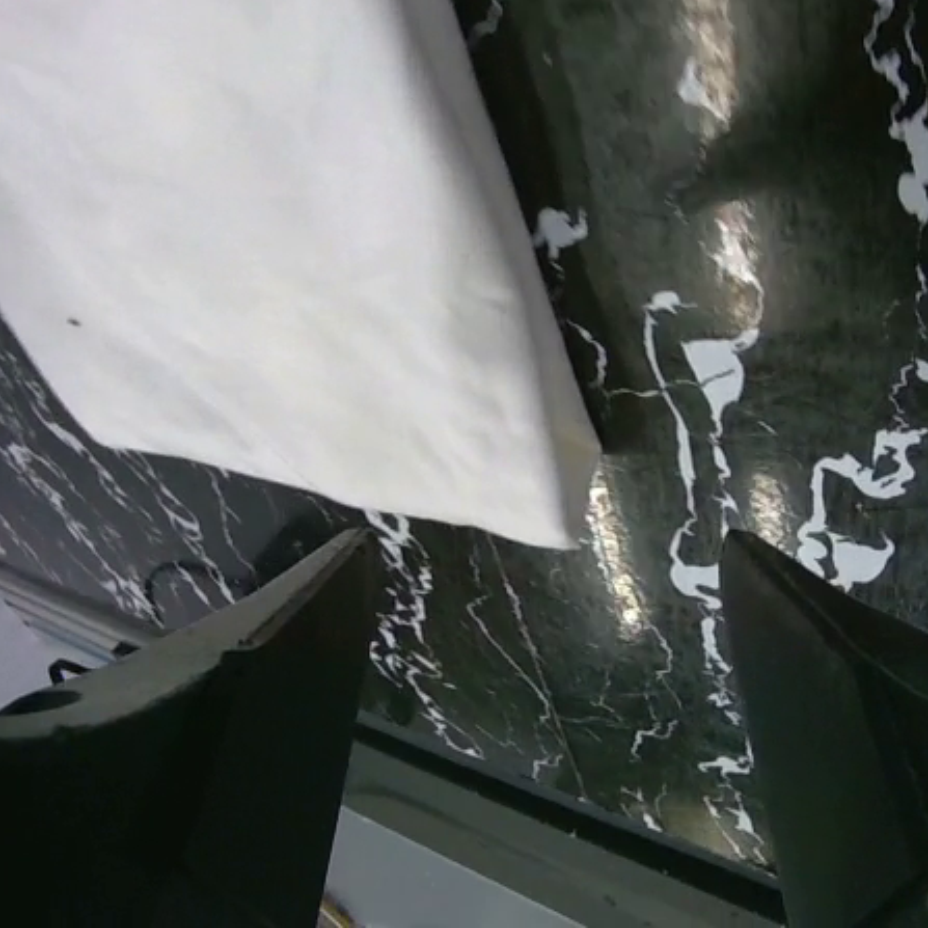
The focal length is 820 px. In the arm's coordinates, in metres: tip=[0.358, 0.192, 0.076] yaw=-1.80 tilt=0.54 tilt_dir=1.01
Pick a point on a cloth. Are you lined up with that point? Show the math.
Cloth: at (204, 150)
Where the gripper would land: (680, 368)
Offset right in the image ~ -0.120 m
Offset up in the image ~ 0.039 m
Image right, in the arm's axes = (cos(yaw), sin(yaw)) = (cos(-1.80), sin(-1.80)) = (-0.227, -0.974)
Image up, in the arm's axes = (-sin(yaw), cos(yaw)) = (0.974, -0.227)
Move = offset right * image right + offset up * image up = -0.120 * (-0.227, -0.974) + 0.039 * (0.974, -0.227) = (0.065, 0.108) m
Goal = tip + move = (0.358, 0.192) + (0.065, 0.108) = (0.423, 0.300) m
Distance to move = sqrt(0.065**2 + 0.108**2) = 0.126 m
Lined up (within 0.02 m)? 0.126 >= 0.02, so no
